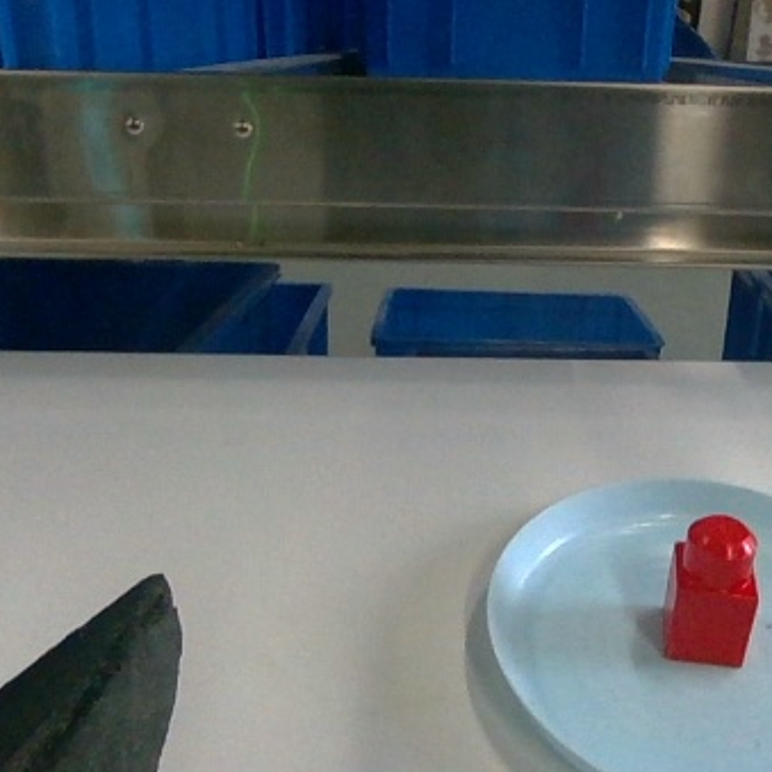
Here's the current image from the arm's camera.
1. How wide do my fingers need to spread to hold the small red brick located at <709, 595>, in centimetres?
around 3.3 centimetres
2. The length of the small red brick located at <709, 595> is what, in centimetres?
around 6.0 centimetres
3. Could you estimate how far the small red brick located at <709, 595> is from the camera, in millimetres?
around 345 millimetres
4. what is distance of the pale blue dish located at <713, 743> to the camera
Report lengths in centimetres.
around 33.1 centimetres
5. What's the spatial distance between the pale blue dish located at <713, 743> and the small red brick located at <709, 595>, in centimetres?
around 5.3 centimetres
